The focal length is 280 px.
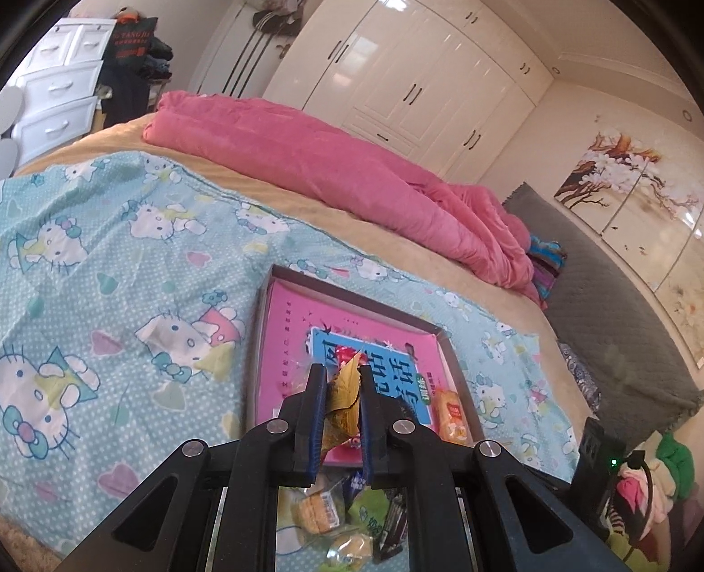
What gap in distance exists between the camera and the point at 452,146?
251.3cm

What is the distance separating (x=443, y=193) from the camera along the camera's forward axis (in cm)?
113.7

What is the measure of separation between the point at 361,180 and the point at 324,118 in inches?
80.86

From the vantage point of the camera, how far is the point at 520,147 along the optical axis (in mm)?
2289

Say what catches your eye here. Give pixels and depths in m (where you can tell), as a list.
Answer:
- pink duvet [305,173]: 0.583 m
- light blue Hello Kitty bedspread [102,272]

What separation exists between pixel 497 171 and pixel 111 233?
318.6 cm

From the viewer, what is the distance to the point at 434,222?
81.2cm

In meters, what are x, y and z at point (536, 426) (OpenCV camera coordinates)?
(0.400, 0.294, 0.443)

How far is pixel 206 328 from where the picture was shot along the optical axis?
0.247 m

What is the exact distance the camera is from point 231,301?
28.2 centimetres

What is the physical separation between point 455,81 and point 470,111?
35.4 centimetres

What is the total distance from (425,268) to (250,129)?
0.572 metres

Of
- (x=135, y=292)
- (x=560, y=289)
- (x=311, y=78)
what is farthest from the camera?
(x=311, y=78)

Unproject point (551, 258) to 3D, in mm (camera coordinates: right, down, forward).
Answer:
(1285, -196, 1445)

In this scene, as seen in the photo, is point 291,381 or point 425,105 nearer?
point 291,381

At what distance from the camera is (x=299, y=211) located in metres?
0.527

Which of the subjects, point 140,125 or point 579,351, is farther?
point 579,351

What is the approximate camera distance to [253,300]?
0.299m
